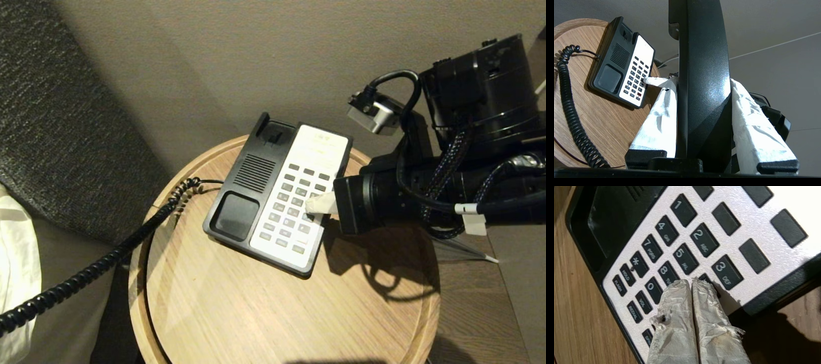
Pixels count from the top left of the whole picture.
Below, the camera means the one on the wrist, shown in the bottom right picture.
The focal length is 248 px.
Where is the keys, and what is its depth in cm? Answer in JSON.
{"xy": [686, 259], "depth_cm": 13.1}
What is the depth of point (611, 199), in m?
0.17
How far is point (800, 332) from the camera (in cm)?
14.6
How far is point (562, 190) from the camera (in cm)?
25.5
